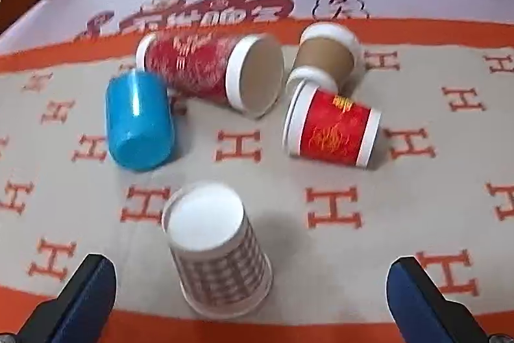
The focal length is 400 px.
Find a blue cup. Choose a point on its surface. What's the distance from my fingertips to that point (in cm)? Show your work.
Where the fingertips would meet: pixel (254, 269), depth ≈ 12.9 cm
Blue cup: pixel (138, 122), depth ≈ 37.7 cm
Ahead = object depth - fingertip depth = 37.7 - 12.9 = 24.8 cm
Right of the fingertips ≈ -11.2 cm
Down from the fingertips ≈ -7.3 cm
Distance = √(ahead² + right² + down²) = √(24.8² + (-11.2)² + (-7.3)²) = 28.2 cm
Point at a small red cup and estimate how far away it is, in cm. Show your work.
Location: (330, 130)
Edge pixels: (286, 115), (380, 131)
Apparent span = √((380 - 286)² + (131 - 115)²) = 95 px
Physical span ≈ 8.4 cm
Distance from the camera = focal length × physical span / apparent span = 400 × 8.4 / 95 = 35.4 cm
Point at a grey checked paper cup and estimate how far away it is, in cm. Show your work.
Location: (219, 257)
Edge pixels: (174, 264), (257, 239)
Apparent span = √((257 - 174)² + (264 - 239)²) = 87 px
Physical span ≈ 5.7 cm
Distance from the camera = focal length × physical span / apparent span = 400 × 5.7 / 87 = 26.2 cm
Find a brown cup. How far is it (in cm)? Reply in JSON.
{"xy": [324, 55], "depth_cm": 40.9}
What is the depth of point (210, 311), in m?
0.287
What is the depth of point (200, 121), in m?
0.446
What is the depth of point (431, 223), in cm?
31.6
